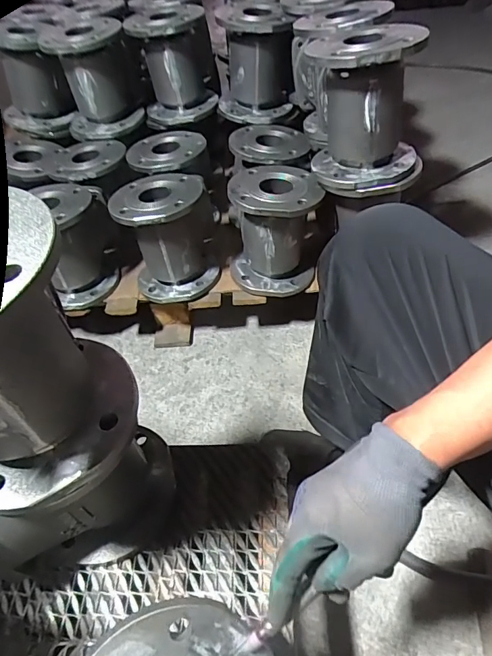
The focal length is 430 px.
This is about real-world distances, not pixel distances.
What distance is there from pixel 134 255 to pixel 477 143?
49.44 inches

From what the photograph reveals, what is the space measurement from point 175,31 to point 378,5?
0.376 meters

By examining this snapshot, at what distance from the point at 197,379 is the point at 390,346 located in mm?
565

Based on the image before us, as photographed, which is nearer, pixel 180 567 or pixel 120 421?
pixel 120 421

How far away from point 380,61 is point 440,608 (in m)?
0.787

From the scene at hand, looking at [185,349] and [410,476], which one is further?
[185,349]

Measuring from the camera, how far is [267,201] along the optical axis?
76.6cm

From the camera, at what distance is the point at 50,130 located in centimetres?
104.1

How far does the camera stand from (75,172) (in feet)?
2.986

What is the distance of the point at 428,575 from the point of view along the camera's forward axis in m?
0.650

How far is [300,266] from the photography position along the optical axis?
91.1 centimetres

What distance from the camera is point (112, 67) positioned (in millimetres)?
916

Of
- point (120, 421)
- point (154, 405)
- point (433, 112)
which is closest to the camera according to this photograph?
point (120, 421)

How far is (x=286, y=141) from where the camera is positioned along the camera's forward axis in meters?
0.934

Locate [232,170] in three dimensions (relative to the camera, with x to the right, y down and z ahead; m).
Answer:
(-0.037, -0.427, 1.160)

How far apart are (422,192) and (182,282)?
0.857 meters

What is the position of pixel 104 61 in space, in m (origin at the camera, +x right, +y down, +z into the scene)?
(-0.292, -0.549, 0.886)

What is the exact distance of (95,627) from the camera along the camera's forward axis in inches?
18.72

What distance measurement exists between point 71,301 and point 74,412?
1.926 ft

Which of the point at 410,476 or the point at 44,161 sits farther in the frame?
the point at 44,161

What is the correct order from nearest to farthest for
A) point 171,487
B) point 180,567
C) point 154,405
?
point 180,567
point 171,487
point 154,405

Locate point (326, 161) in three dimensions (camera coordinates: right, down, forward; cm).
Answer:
(14.5, -30.0, 77.5)

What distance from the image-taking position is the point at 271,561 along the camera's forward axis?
508 millimetres
